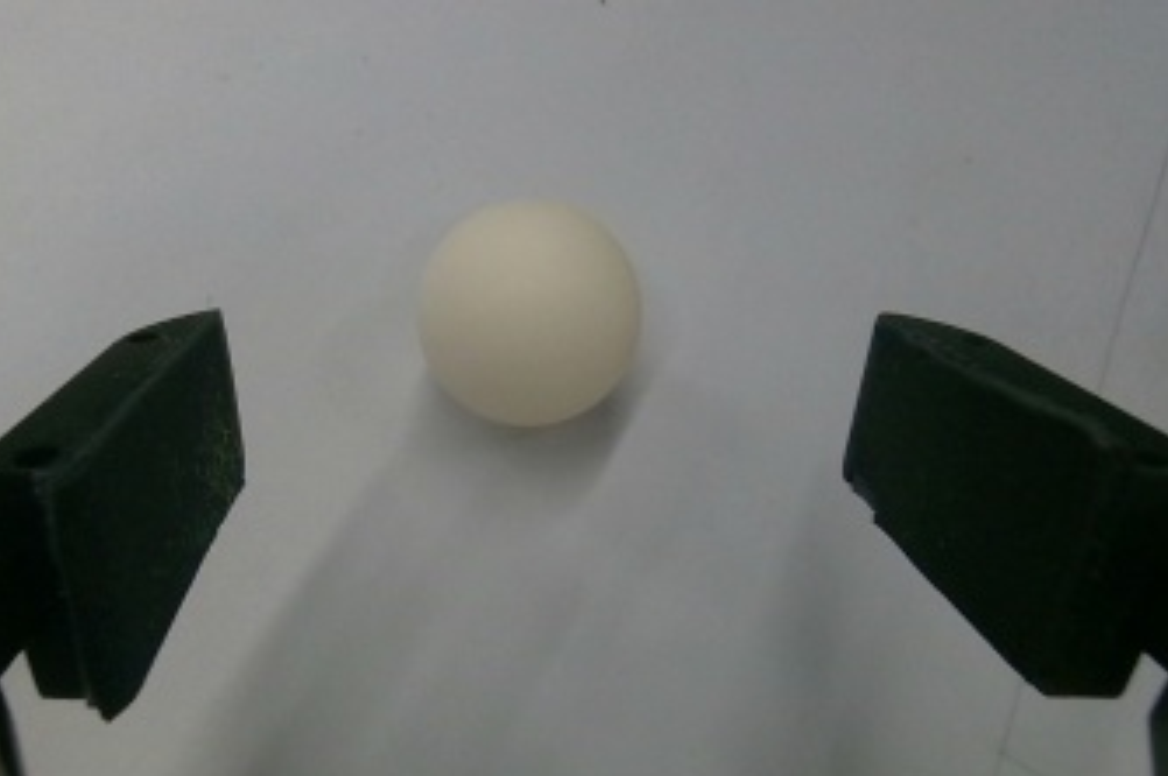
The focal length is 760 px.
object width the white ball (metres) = 0.036
